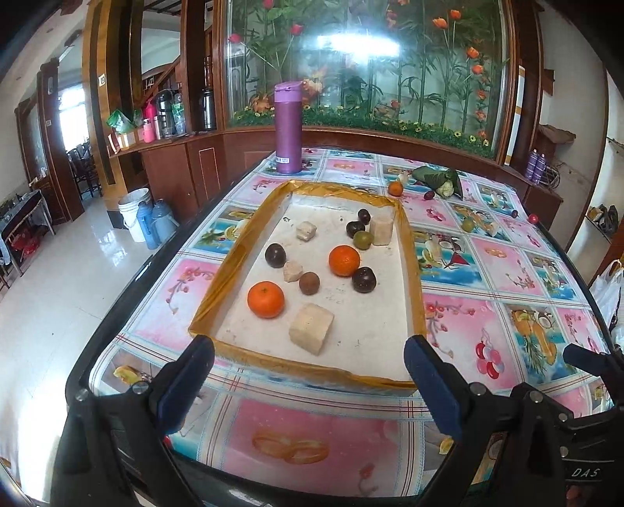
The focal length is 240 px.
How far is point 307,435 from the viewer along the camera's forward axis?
0.14 m

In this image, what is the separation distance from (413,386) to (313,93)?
4.700ft

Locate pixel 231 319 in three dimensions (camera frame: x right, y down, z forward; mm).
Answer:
(-75, 50, 223)

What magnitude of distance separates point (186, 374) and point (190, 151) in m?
1.53

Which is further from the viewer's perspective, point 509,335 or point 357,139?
point 357,139

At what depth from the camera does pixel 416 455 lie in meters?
0.12

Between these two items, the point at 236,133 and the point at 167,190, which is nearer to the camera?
the point at 236,133

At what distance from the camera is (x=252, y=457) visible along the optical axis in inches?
4.99

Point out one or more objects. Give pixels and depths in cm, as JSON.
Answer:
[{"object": "shallow tray", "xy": [409, 250], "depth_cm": 26.7}]

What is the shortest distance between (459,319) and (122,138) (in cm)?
211.4

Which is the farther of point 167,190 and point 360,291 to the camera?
point 167,190

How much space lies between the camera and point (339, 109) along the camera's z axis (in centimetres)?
117.1

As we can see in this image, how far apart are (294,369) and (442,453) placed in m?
0.14

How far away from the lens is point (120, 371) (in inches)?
6.29

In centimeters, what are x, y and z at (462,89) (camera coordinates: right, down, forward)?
(93.0, -108.0, 90.8)

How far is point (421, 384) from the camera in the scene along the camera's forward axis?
0.275ft

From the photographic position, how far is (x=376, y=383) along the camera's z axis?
0.478 feet

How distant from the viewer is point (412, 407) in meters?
0.16
